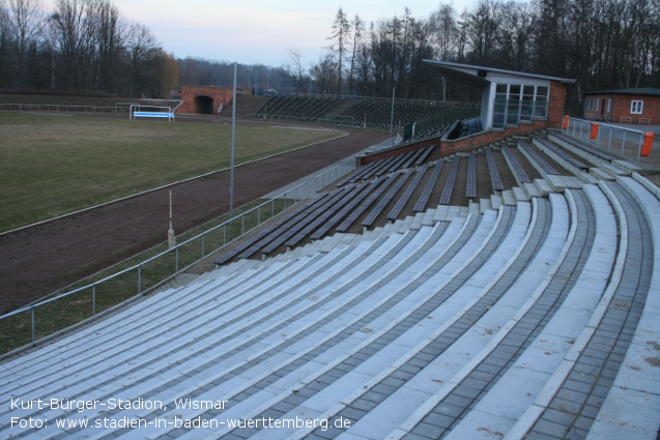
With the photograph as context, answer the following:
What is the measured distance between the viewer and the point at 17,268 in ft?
52.7

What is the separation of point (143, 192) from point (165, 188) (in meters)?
1.26

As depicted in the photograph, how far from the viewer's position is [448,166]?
2378cm

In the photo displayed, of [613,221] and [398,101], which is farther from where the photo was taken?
[398,101]

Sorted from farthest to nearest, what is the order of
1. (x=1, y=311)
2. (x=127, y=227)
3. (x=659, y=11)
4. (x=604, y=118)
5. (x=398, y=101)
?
(x=398, y=101) → (x=659, y=11) → (x=604, y=118) → (x=127, y=227) → (x=1, y=311)

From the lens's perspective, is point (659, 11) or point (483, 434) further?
point (659, 11)

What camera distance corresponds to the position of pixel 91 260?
1702cm

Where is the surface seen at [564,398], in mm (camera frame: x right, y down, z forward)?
(2156, 1641, 5090)

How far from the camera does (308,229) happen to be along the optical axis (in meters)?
17.2

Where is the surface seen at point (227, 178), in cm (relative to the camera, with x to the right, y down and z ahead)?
(-579, -234, 3122)

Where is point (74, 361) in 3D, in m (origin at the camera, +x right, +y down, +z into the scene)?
(-4.24, 2.35, 9.16)

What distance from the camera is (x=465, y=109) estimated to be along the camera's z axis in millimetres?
49812

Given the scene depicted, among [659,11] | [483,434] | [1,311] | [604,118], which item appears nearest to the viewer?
[483,434]

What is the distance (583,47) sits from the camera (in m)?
54.1

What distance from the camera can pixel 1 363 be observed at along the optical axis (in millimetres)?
10633

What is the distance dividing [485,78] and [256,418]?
25202 mm

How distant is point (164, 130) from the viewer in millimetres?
54719

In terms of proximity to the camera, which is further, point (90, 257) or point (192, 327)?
point (90, 257)

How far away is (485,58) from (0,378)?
71.9 metres

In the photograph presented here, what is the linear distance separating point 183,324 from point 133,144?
36083mm

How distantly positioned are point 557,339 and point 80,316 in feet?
35.4

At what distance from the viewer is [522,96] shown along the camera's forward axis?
27031 mm

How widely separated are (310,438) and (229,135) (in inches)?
2021
